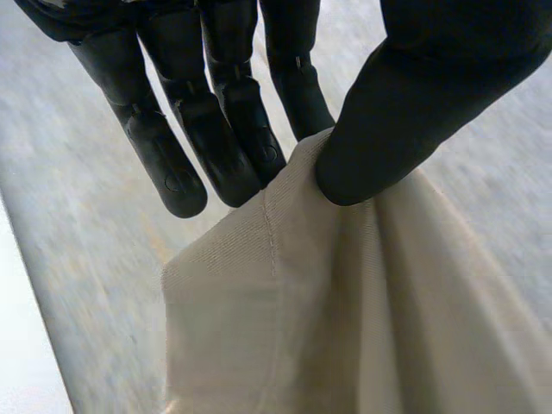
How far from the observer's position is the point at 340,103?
0.628 m

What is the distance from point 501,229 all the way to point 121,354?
657 mm

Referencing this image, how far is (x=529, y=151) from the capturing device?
579 millimetres

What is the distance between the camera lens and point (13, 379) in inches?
20.29

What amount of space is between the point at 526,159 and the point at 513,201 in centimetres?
8.0

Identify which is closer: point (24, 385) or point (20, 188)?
point (24, 385)

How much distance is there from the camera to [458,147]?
59.1 cm

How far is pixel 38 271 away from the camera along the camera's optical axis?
1.945 ft

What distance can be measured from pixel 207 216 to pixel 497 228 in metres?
0.486

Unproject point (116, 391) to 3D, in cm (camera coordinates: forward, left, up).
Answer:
(53.9, 25.7, -29.1)

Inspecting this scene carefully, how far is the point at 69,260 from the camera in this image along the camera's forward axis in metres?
0.594

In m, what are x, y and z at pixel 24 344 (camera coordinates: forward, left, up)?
(0.541, 0.407, -0.217)

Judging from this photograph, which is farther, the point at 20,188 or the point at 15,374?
the point at 20,188

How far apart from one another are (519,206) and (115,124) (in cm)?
74.1

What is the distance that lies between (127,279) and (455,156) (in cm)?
60.7

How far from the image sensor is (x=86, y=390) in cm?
54.2

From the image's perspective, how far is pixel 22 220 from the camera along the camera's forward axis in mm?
617

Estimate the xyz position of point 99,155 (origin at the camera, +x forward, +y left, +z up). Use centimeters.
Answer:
(63.7, 33.6, 10.3)

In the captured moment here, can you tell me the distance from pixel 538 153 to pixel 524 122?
0.059m

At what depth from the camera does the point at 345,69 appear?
645mm

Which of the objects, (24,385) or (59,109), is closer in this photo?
(24,385)
